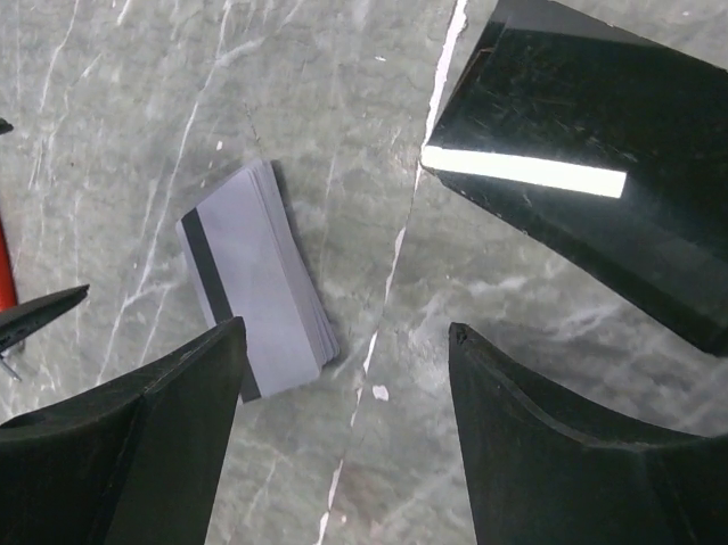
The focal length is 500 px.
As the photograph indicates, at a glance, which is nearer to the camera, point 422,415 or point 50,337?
point 422,415

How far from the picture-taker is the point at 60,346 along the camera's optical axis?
336mm

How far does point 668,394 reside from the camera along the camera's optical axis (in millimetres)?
130

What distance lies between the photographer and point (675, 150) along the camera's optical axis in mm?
115

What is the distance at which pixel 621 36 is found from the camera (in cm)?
11.9

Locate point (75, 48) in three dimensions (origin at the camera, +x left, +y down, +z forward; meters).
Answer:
(0.165, -0.129, 0.280)

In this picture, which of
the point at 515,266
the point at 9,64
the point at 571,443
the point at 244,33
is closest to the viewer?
the point at 571,443

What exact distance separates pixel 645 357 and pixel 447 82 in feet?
0.32

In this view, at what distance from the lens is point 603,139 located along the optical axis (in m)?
0.12

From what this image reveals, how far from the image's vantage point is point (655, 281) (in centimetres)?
12.1

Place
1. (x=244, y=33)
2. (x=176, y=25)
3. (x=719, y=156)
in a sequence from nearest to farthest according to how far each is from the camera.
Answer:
(x=719, y=156) → (x=244, y=33) → (x=176, y=25)

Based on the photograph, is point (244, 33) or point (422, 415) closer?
point (422, 415)

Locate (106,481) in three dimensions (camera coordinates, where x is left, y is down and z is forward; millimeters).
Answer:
(37, 30, 70)

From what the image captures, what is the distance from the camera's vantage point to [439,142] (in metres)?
0.15

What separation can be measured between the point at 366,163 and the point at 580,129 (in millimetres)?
74

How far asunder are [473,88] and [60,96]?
0.892 feet

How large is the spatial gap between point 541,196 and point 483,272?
0.104 feet

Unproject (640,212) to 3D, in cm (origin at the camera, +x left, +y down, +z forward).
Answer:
(-6.8, -1.5, 12.1)

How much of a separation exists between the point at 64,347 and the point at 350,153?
0.881 ft

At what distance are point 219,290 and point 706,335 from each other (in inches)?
6.72

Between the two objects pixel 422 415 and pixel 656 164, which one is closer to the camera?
pixel 656 164

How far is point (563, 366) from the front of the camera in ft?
0.47

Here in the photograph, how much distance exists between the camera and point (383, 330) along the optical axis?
18.0cm
